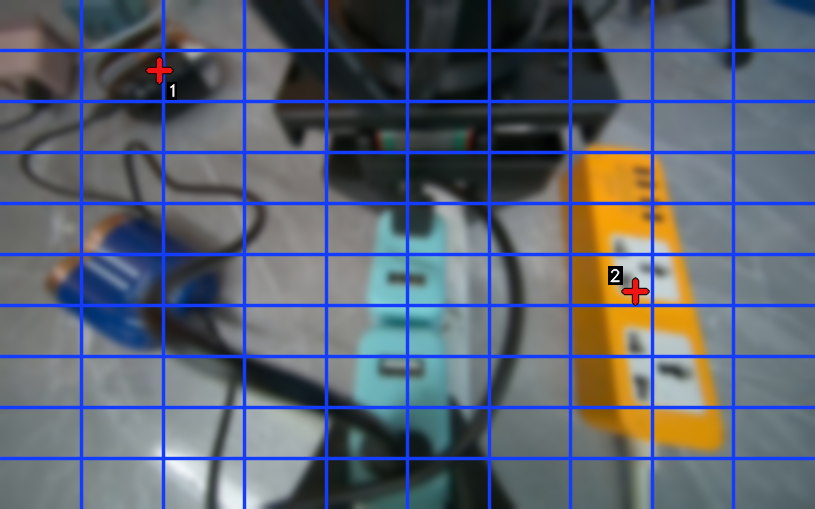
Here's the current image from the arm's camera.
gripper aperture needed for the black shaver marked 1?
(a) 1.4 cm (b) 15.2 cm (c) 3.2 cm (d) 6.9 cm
(d)

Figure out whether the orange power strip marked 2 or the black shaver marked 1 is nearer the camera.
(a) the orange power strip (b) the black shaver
(a)

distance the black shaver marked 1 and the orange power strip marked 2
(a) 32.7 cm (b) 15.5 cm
(a)

